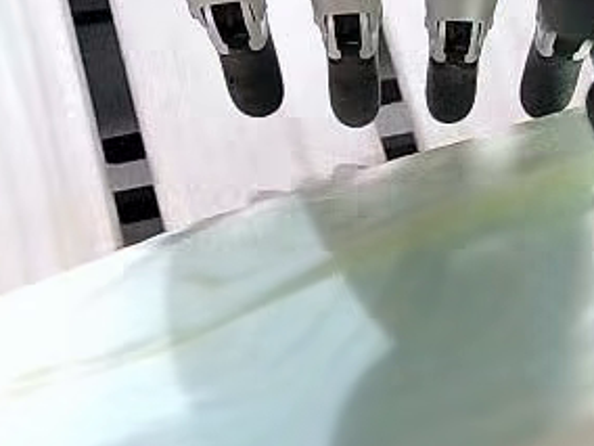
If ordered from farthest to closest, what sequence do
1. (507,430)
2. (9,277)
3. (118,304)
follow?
(9,277)
(118,304)
(507,430)

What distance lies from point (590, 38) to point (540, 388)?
7.7 cm

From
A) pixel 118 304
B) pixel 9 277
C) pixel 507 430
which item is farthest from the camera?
pixel 9 277

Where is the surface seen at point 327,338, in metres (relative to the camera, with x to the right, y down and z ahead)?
(0.006, 0.022, 0.125)

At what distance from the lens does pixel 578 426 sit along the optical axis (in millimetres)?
114

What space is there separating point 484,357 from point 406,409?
0.018 m

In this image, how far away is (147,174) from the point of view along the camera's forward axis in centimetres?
18.5

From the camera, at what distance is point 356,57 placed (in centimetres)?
15.1

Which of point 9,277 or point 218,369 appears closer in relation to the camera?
point 218,369

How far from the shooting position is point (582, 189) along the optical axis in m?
0.127

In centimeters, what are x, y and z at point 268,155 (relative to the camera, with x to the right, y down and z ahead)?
(-0.7, -1.8, 18.6)

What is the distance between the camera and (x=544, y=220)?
0.413 feet

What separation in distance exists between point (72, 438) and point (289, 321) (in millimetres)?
43

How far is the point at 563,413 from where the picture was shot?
0.376 ft

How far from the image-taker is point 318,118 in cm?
18.9

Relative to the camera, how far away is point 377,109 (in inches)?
6.80

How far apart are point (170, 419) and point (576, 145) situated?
0.096 metres

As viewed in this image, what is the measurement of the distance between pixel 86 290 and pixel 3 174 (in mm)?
56

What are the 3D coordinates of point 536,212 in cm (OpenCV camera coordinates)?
(4.8, -0.2, 12.7)

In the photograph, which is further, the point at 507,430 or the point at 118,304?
the point at 118,304

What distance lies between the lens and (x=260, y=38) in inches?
5.49

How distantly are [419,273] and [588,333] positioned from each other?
34 millimetres

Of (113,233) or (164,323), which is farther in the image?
(113,233)
